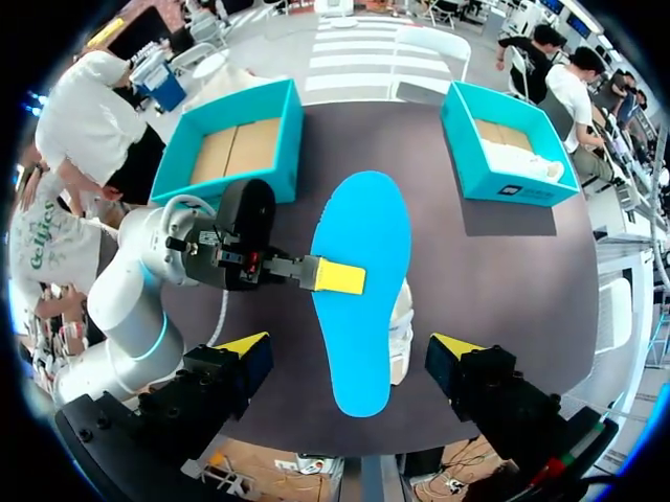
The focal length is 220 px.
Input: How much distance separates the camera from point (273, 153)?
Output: 51.0 centimetres, roughly.
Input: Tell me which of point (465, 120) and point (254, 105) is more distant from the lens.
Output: I'd go with point (254, 105).
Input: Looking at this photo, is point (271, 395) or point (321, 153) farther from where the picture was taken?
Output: That would be point (321, 153).
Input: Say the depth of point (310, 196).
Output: Somewhere near 49.3 centimetres.
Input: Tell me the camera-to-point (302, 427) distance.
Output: About 40.7 centimetres from the camera.
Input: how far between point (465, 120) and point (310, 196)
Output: 41.5 centimetres
